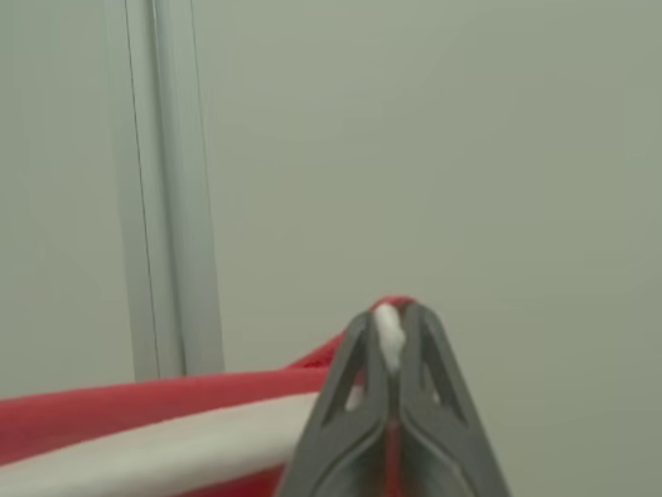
- So how far away from us is point (387, 191) in this picture, in m? Digits only.
= 0.486
- Point (435, 256) — depth, in m? Digits only.
= 0.480
- From this vantage point, how far off is point (112, 346), in m? Digits only.
= 0.502
- How far off is point (633, 196) from whoever took this picture, in m? Digits only.
= 0.465
